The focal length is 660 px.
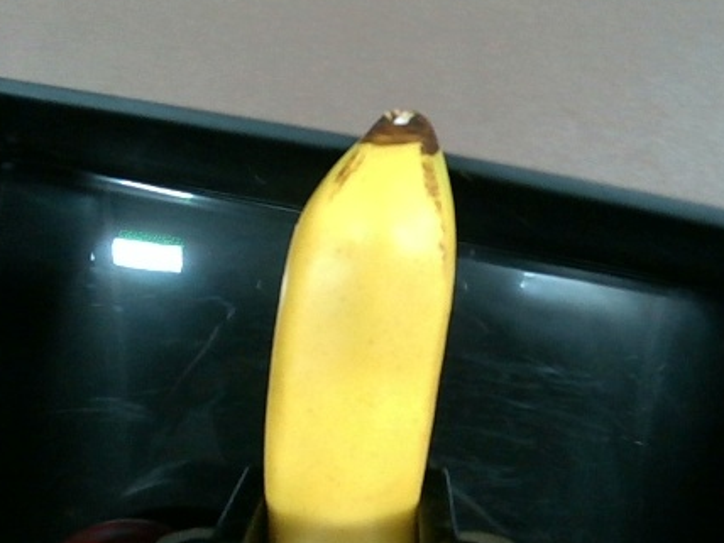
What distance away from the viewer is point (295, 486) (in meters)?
0.14

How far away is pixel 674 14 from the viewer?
0.23m

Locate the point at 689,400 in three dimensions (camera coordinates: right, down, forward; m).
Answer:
(0.122, 0.048, 0.238)

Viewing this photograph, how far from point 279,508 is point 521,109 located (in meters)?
0.17

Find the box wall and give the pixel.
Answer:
(636, 215)

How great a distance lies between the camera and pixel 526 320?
24.0cm

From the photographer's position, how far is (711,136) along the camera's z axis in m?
0.23

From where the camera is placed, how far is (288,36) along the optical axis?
0.797ft

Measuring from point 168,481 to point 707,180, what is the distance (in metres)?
0.23

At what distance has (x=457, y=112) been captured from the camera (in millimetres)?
240

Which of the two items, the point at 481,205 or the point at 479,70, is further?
the point at 479,70

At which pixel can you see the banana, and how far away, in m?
(356,357), 0.129 m

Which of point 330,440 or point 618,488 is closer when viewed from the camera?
point 330,440

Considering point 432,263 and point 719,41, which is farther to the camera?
point 719,41

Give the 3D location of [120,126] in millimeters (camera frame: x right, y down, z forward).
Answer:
(-62, -38, 172)

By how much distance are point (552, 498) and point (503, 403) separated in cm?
4.1

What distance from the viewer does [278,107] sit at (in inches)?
9.64

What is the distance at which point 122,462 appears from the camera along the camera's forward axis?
25.3 cm

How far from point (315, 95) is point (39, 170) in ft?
0.35
